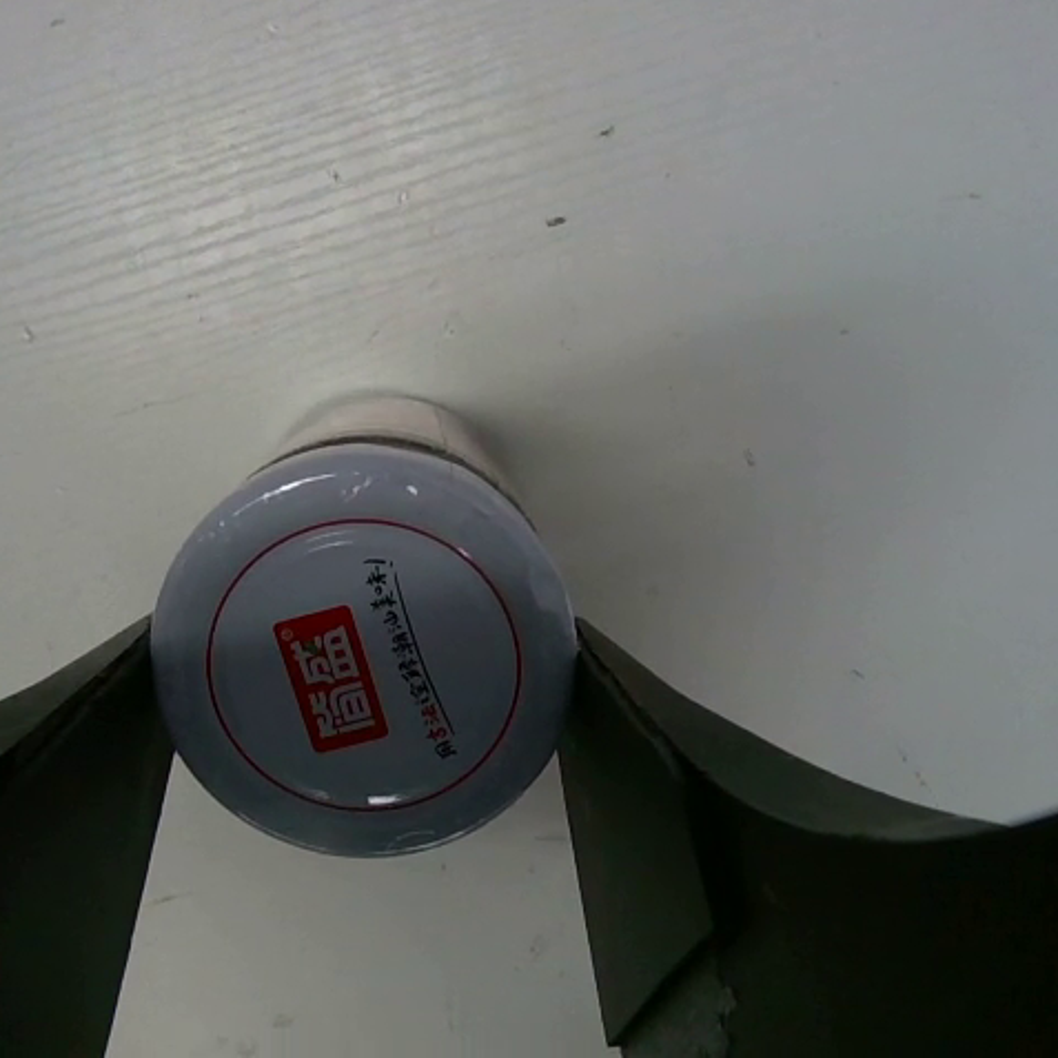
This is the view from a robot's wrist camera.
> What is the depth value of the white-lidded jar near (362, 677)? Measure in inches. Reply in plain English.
In camera coordinates, the white-lidded jar near (362, 677) has a depth of 4.7 in.
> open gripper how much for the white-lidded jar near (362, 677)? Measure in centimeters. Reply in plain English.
Width-wise, the white-lidded jar near (362, 677) comes in at 5.9 cm.
